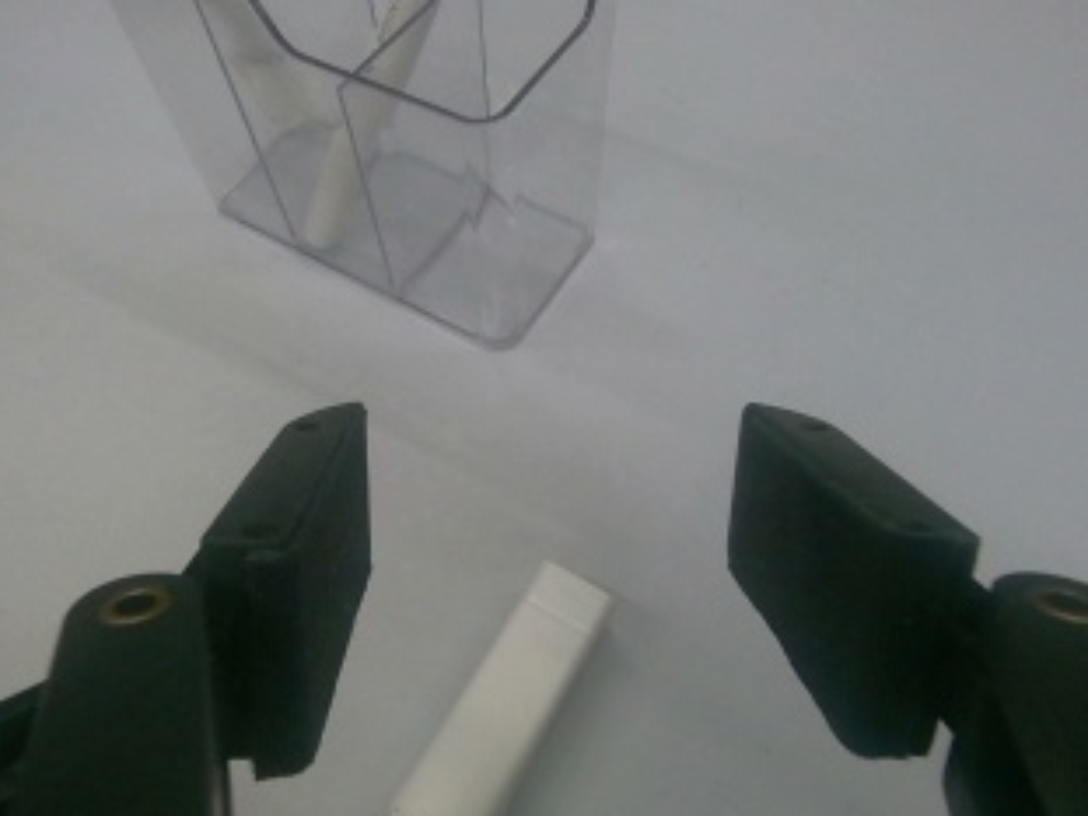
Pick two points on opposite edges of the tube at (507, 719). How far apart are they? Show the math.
Actual span ~ 1.9 cm
Edges: (464, 692), (541, 741)
Span in pixels = sqrt((541 - 464)**2 + (741 - 692)**2) = 91 px
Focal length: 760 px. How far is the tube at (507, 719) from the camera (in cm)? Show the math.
Depth = focal length * actual span / span in pixels = 760 * 1.9 / 91 = 15.9 cm
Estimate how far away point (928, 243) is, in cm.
24.8
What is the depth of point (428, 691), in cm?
18.7
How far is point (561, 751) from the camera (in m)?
0.18
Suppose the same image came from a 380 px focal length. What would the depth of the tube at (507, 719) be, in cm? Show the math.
Depth = focal length * actual span / span in pixels = 380 * 1.9 / 91 = 7.9 cm
